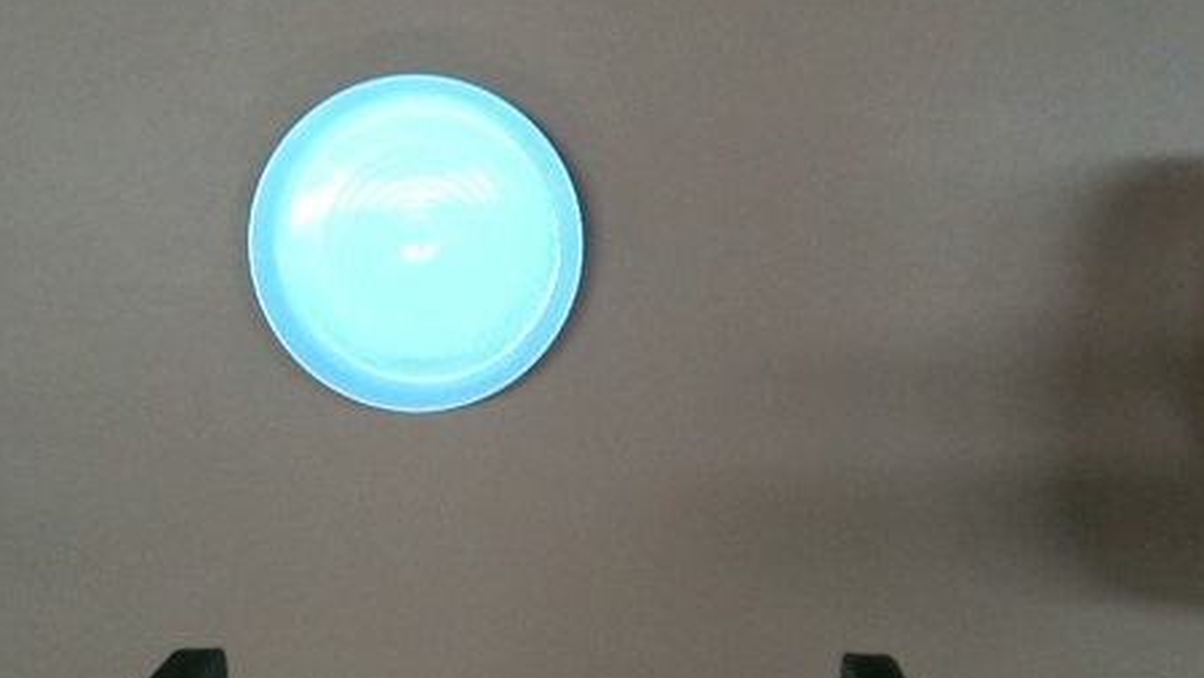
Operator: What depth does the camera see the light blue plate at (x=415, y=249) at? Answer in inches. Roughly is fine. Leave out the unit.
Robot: 23
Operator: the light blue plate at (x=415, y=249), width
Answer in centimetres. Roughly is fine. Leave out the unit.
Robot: 19
